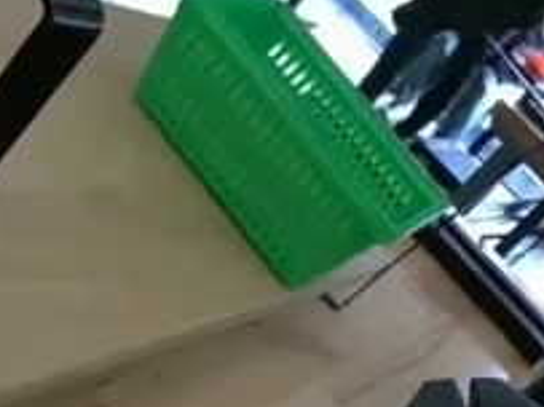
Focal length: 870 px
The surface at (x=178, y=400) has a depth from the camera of 38.3 centimeters.
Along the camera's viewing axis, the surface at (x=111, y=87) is 44.0 centimeters out.
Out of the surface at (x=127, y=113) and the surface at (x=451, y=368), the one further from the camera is the surface at (x=451, y=368).
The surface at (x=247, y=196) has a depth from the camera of 42.7 centimeters.
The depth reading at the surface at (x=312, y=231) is 41.3 centimeters.
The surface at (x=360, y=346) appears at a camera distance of 53.8 centimeters.
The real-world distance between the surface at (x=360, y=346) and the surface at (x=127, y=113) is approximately 21.0 centimeters.
